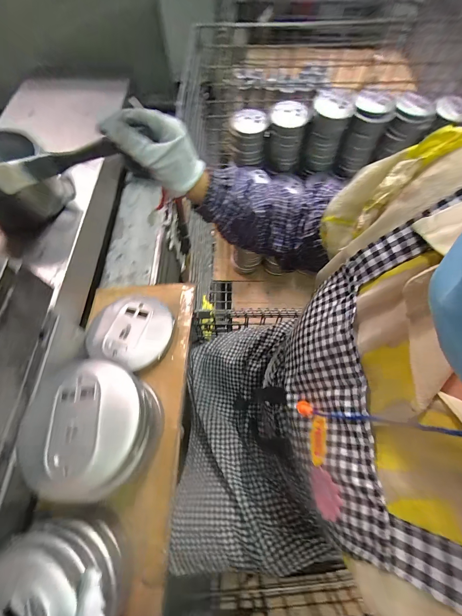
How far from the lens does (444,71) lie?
974 millimetres

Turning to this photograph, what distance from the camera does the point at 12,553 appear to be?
240 mm

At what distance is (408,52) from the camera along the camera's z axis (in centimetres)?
91.4

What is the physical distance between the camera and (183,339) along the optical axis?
44.5 centimetres

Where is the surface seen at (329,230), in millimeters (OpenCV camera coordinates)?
(109, -86, 289)

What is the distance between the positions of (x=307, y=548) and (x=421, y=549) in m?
0.377

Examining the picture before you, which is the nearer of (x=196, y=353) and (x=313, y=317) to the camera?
(x=313, y=317)

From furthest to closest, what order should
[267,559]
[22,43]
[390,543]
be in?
[22,43]
[267,559]
[390,543]

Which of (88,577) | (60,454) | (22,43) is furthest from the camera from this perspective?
(22,43)

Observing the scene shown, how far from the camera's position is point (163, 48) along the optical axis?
2.756ft

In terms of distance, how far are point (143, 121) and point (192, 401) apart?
0.554 m

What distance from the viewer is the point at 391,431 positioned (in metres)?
0.192

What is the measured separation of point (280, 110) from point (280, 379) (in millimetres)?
941

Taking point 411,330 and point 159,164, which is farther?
point 159,164

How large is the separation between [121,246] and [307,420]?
0.501 metres

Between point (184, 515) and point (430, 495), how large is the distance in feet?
1.608

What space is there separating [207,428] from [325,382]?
0.393 metres

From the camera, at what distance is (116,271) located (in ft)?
1.775

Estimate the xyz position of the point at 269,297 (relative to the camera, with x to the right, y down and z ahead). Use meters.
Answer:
(0.173, -0.049, 1.171)

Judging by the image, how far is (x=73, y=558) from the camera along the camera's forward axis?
0.247m

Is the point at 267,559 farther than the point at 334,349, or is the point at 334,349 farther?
the point at 267,559

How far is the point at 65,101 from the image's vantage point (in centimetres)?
58.2

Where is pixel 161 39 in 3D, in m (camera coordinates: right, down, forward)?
(-0.213, -0.817, 0.792)
